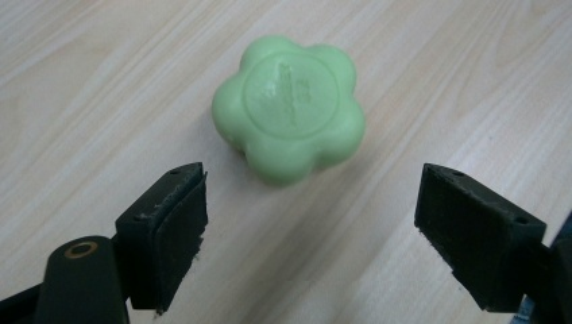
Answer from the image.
What's the actual width across the green flower-shaped soap, in inches? Just the number.
2.4
What depth does the camera see the green flower-shaped soap at, in inches? Just the number.
4.4
